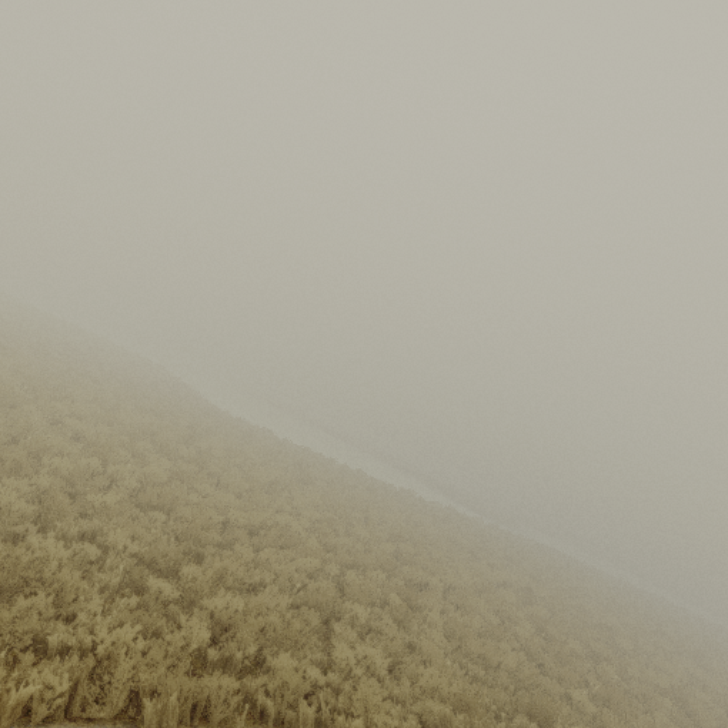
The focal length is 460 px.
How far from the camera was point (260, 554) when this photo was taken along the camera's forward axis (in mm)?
9212

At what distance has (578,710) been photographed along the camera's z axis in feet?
30.4

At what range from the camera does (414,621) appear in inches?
399

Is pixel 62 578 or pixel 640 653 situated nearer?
pixel 62 578

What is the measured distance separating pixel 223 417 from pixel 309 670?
23555mm

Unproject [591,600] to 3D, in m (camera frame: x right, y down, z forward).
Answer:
(12.36, 13.01, 23.98)

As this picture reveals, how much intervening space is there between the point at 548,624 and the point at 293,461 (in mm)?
13861

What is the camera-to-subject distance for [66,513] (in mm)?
7375

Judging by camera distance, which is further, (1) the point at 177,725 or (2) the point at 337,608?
(2) the point at 337,608

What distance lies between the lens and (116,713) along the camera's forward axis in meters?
4.37

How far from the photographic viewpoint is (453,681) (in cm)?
758

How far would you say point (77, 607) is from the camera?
559 centimetres

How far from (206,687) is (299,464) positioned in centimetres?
1836

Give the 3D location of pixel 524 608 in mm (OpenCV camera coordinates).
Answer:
(5668, 8763, 15535)

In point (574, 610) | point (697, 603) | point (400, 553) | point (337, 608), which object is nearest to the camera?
point (337, 608)

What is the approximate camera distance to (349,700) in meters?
5.66

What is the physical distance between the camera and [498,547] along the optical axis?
2564 cm

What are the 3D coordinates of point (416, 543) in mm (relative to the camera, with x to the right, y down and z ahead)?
(2137, 7516, 18268)

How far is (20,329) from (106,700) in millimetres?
29524

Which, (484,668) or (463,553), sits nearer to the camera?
(484,668)

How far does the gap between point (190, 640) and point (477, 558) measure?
17.3 metres

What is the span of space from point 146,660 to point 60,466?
5807 millimetres

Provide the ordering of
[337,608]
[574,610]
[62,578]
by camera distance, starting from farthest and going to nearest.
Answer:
[574,610] → [337,608] → [62,578]
